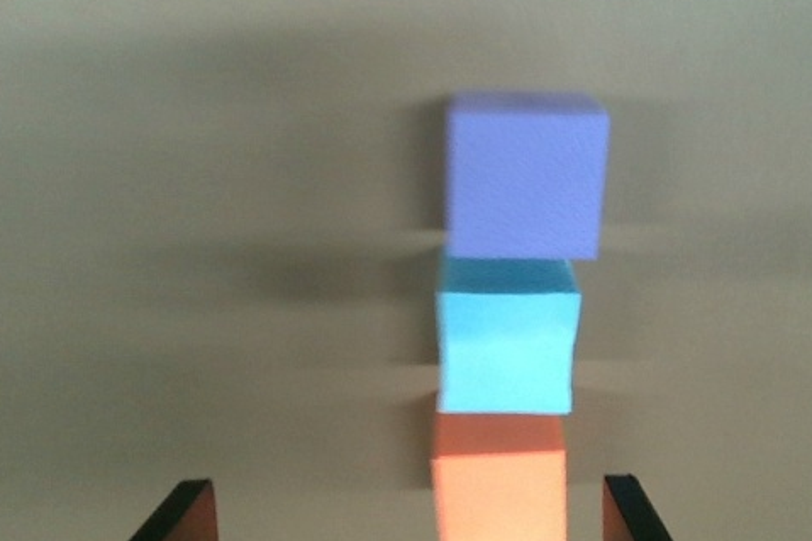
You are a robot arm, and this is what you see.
Which is closer, the blue block at x=507, y=312 or the orange block at x=495, y=465, to the gripper fingertips?
the blue block
